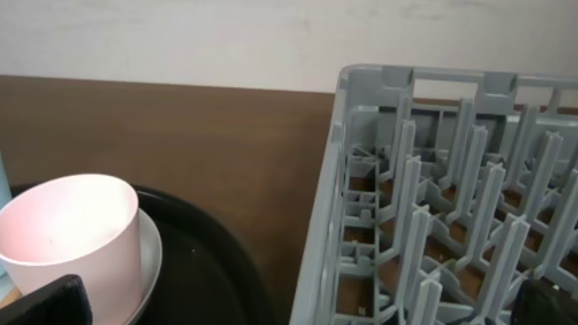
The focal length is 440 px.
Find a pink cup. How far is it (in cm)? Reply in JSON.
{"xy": [63, 230], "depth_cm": 27.5}
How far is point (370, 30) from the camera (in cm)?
57.5
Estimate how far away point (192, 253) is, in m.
0.334
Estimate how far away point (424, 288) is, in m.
0.198
